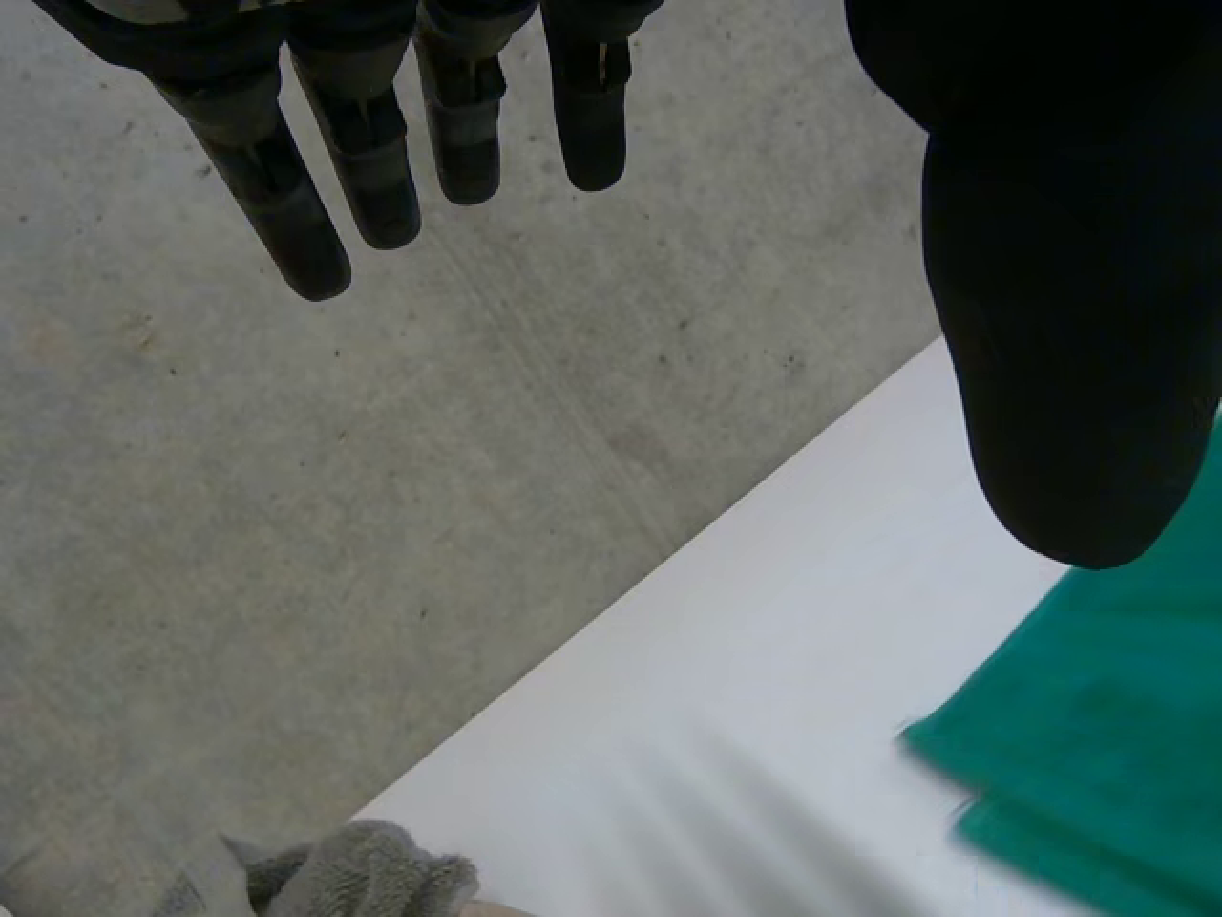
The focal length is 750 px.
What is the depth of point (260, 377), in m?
0.600
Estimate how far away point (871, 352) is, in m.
0.768
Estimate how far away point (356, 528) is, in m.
0.623
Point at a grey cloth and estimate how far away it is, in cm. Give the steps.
Position in the image: (367, 870)
Opposite edges: (195, 869), (474, 869)
Span in pixels = 474 - 195 = 279 px
Real span ~ 12.8 cm
Distance from the camera = focal length * real span / span in pixels = 750 * 12.8 / 279 = 34.4 cm
